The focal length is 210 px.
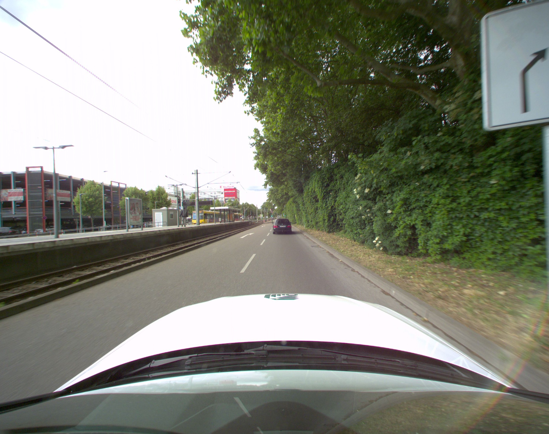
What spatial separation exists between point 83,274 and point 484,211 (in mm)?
11835

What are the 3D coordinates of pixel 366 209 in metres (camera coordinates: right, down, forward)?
(3.08, -0.21, 7.15)

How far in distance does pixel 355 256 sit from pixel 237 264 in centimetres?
396

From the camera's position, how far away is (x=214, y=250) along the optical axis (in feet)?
32.4

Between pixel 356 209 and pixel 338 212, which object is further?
pixel 338 212

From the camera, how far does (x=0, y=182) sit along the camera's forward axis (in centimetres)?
4101

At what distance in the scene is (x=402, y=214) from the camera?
607 cm

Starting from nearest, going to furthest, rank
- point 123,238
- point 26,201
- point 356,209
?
point 356,209 → point 123,238 → point 26,201

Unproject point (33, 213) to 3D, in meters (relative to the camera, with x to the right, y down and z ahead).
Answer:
(-42.49, -0.38, 35.71)

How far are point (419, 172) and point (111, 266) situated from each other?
1118 cm

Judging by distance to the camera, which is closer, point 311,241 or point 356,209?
point 356,209

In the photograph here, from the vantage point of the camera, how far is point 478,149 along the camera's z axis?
5176mm

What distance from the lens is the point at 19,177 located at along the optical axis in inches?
1503

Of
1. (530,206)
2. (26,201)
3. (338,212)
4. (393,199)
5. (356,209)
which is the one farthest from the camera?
(26,201)

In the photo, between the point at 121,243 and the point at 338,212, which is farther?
the point at 338,212

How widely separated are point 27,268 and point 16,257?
1.54 feet

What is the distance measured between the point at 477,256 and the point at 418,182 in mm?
2185

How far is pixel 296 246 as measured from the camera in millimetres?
10833

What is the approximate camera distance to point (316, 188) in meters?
15.0

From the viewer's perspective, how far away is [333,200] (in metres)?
14.1

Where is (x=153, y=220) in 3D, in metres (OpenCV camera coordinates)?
(-17.66, 0.60, 28.98)

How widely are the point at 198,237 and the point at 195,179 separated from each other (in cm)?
836

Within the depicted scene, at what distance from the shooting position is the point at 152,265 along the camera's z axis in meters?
6.95
